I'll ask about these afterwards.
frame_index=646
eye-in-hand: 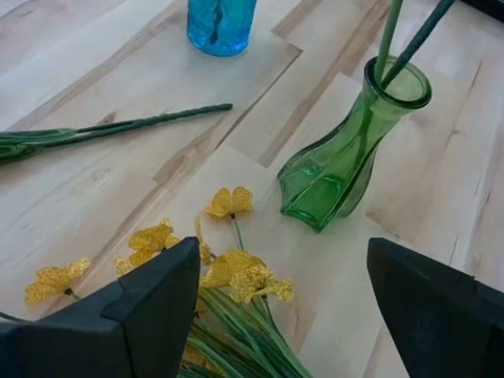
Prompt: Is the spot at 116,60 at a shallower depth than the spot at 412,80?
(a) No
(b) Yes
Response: (a) No

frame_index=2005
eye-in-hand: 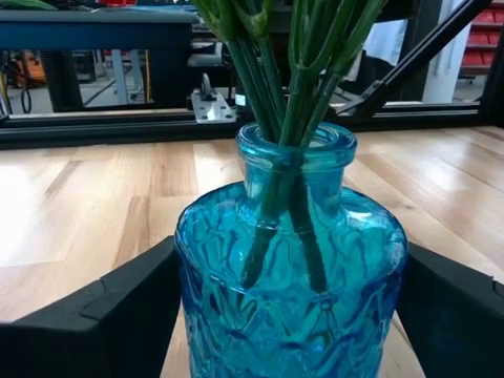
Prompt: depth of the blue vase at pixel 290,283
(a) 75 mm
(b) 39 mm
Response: (a) 75 mm

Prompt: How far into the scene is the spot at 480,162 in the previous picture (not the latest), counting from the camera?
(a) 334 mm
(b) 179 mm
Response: (a) 334 mm

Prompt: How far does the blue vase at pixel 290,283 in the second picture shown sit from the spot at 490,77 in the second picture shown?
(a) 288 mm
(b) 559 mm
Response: (b) 559 mm

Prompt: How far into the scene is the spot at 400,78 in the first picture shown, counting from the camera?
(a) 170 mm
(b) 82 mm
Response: (a) 170 mm

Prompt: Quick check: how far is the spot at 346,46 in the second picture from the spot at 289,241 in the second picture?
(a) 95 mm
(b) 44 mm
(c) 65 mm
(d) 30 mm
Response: (b) 44 mm

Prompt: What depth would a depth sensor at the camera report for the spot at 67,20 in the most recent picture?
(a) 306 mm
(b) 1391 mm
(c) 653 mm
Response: (c) 653 mm

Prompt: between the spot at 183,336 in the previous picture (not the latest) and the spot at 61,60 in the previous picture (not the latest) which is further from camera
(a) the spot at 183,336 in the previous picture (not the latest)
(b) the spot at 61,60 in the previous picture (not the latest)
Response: (b) the spot at 61,60 in the previous picture (not the latest)

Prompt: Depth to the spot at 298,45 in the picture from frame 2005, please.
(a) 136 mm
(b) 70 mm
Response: (b) 70 mm

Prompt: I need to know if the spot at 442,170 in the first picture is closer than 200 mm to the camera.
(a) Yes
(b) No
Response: (b) No

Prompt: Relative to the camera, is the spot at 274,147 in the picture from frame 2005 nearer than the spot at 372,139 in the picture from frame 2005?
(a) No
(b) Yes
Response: (b) Yes

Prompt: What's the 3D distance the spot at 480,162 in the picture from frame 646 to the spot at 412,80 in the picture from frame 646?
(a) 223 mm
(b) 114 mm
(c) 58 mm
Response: (a) 223 mm

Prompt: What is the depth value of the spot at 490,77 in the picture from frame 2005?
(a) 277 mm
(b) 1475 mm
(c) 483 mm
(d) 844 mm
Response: (c) 483 mm

